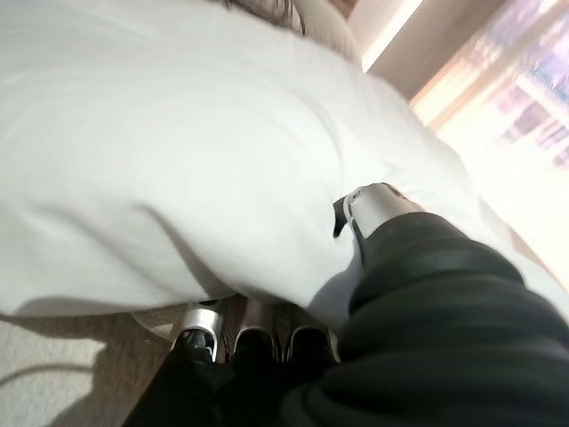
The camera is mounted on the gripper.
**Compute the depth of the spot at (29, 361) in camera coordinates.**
13.3 centimetres

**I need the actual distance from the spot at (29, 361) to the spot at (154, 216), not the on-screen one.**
13.0 centimetres

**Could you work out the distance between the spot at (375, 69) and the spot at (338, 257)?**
299.6 centimetres

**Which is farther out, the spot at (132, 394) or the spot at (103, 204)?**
The spot at (132, 394)

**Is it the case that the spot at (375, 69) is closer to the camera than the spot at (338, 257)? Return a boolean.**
False

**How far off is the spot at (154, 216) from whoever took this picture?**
7.3 centimetres

